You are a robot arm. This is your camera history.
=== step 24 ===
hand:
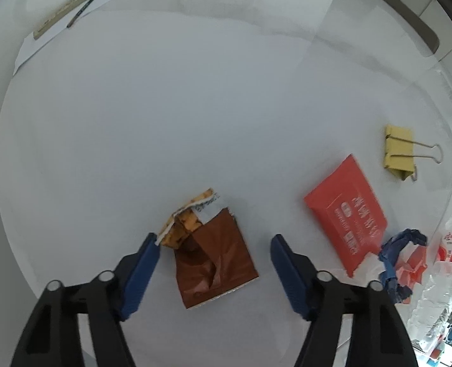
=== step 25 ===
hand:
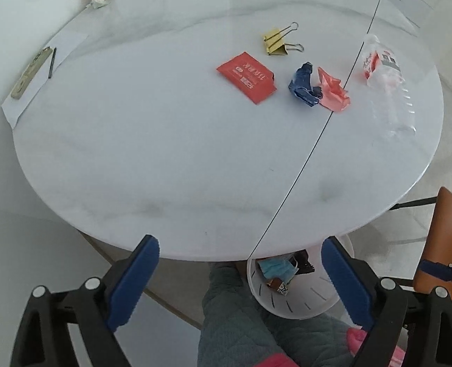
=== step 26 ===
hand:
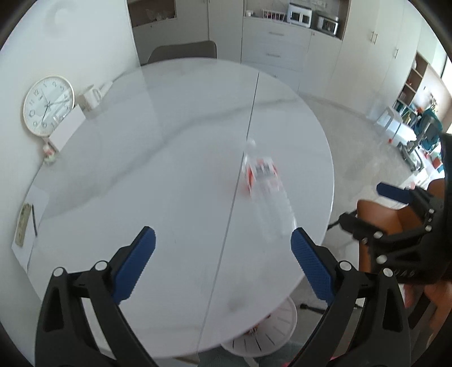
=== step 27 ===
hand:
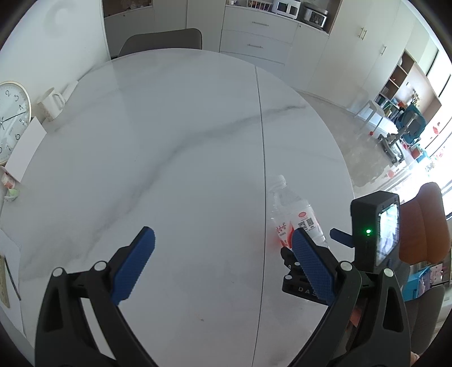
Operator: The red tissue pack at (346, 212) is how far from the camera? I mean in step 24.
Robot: 11.4 cm
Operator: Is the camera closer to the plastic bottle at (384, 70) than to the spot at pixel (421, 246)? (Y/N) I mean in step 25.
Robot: Y
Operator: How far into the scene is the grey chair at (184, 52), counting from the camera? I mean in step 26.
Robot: 80.9 cm
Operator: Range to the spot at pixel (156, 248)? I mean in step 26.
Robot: 28.8 cm
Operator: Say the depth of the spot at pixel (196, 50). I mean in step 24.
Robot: 14.6 cm
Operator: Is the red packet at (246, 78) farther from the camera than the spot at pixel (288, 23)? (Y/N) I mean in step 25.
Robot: N
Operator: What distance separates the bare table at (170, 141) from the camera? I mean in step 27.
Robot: 34.1 cm
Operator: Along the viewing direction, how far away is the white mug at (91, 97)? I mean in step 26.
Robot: 52.5 cm
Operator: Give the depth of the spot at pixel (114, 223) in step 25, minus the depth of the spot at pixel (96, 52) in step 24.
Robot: 10.3 cm
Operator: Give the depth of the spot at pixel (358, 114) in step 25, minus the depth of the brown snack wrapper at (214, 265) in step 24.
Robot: 17.1 cm
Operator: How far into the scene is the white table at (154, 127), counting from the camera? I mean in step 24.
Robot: 13.0 cm
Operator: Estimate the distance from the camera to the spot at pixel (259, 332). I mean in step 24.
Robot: 10.9 cm
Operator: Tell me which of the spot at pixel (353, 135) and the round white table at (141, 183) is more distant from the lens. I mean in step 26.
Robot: the spot at pixel (353, 135)
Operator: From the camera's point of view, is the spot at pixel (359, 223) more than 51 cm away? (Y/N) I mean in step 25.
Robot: N
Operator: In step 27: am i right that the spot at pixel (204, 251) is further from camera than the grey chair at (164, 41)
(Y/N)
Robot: N
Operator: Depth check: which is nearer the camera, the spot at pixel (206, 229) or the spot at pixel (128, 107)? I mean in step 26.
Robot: the spot at pixel (206, 229)
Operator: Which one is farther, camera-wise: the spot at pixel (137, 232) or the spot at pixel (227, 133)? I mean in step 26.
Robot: the spot at pixel (227, 133)
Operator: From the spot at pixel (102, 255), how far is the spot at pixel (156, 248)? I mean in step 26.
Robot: 12.9 cm
